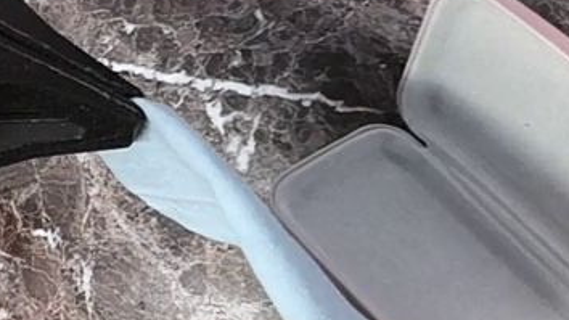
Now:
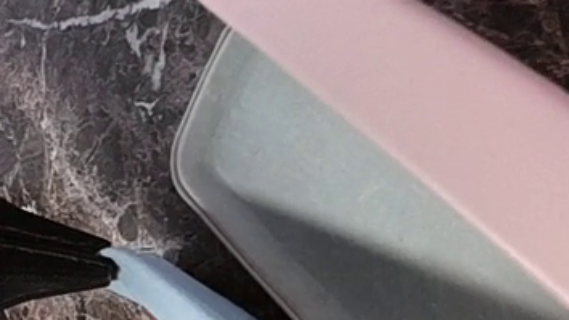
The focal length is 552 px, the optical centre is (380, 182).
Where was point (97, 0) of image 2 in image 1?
[167, 59]
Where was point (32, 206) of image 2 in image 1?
[55, 231]
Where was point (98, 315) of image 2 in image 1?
out of view
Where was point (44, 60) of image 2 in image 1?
hidden
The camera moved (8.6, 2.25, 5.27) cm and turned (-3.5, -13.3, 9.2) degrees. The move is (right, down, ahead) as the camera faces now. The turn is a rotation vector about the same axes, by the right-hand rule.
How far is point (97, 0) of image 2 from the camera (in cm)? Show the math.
In image 1: (167, 59)
Lens distortion: too large to triangulate
Depth by eye ≈ 25.0 cm
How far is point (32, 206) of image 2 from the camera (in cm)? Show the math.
In image 1: (55, 231)
Lens distortion: too large to triangulate
Depth by eye ≈ 27.9 cm
